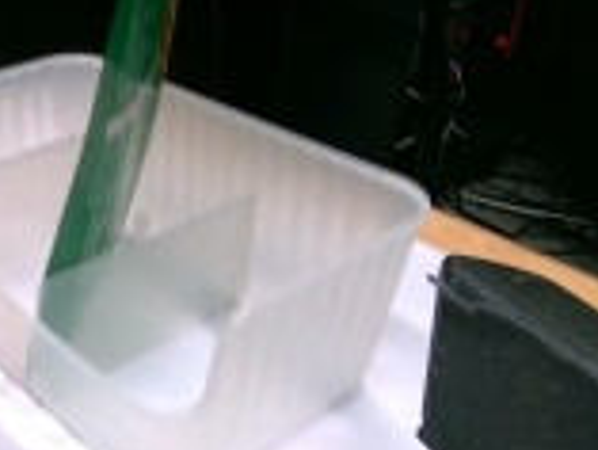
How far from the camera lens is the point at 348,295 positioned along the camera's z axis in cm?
31.3

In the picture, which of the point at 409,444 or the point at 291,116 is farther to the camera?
the point at 291,116

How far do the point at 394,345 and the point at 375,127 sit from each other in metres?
1.47

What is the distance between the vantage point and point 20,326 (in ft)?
1.04

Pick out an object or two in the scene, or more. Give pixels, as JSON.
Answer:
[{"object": "pouch", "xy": [127, 47]}, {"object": "bin", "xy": [283, 276]}]

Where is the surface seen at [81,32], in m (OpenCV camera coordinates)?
(-0.443, -0.398, 1.665)

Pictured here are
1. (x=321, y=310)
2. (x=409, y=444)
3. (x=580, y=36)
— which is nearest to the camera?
(x=321, y=310)

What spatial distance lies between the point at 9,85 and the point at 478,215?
5.673ft

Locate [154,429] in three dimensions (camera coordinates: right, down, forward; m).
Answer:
(-0.049, 0.070, 0.279)

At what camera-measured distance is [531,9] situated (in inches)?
85.64

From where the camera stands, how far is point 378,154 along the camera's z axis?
187.5 cm

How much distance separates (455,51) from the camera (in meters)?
2.05

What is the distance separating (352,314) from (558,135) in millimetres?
1928

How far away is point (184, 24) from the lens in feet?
5.60

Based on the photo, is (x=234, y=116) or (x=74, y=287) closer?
(x=74, y=287)

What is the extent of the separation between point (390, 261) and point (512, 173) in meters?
2.03

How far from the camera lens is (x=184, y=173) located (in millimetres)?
420

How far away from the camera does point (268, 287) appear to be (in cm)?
41.0
